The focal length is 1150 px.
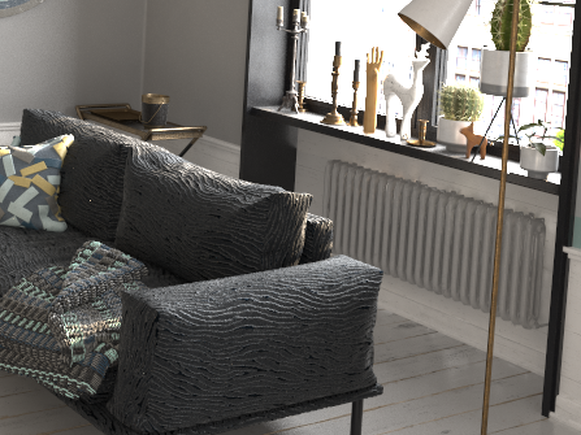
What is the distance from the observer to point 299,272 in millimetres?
3555

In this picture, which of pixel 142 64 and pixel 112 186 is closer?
pixel 112 186

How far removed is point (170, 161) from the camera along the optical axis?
165 inches

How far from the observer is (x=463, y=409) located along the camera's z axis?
4220 mm

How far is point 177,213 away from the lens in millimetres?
3892

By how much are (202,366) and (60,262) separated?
1038mm

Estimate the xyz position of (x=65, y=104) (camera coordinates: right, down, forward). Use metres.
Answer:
(-1.16, -0.57, 5.86)

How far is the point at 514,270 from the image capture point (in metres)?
4.54

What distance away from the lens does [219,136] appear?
5.62 meters

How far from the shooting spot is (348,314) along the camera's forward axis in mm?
3569

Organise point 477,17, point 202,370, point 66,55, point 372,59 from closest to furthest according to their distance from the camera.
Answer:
1. point 202,370
2. point 372,59
3. point 66,55
4. point 477,17

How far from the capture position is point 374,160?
521cm

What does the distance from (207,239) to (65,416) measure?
74 centimetres

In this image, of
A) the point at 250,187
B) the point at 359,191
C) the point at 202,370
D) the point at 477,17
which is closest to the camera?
the point at 202,370

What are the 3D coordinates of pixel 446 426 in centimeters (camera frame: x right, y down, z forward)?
(50, 68, 407)

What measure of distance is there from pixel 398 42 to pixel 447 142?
4424 centimetres

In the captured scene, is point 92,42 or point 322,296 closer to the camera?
point 322,296

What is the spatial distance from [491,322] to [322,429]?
852 mm

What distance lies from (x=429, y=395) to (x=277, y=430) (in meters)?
0.68

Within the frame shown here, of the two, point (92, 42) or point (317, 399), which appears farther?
point (92, 42)

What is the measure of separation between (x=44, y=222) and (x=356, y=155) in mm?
1544

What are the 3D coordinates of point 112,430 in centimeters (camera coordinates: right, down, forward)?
(-49, 58, 327)

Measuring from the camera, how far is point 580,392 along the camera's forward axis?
4.15 m
